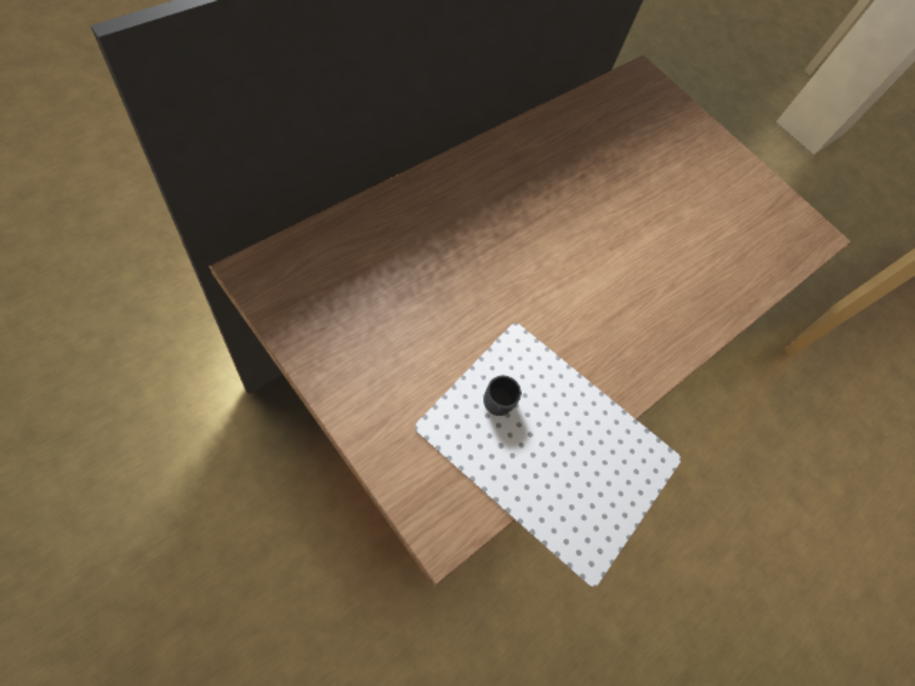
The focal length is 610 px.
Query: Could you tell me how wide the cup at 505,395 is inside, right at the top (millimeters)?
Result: Roughly 45 mm
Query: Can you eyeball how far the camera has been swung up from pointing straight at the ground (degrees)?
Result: Roughly 28°
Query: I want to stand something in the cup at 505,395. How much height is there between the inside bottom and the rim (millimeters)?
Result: Roughly 39 mm
